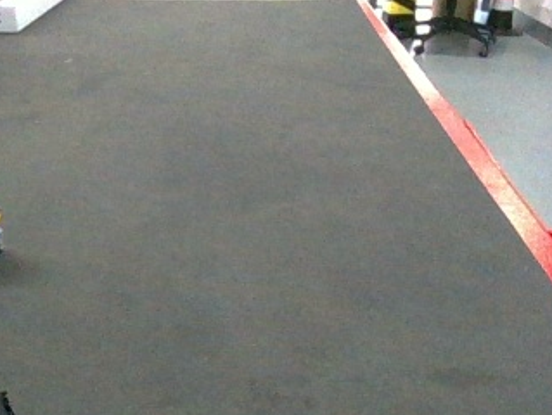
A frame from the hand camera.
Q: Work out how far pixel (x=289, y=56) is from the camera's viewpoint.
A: About 109.0 cm
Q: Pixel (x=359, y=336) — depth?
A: About 47.1 cm
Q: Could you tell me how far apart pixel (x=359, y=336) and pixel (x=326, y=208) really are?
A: About 19.5 cm
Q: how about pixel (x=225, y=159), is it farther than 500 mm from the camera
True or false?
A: True
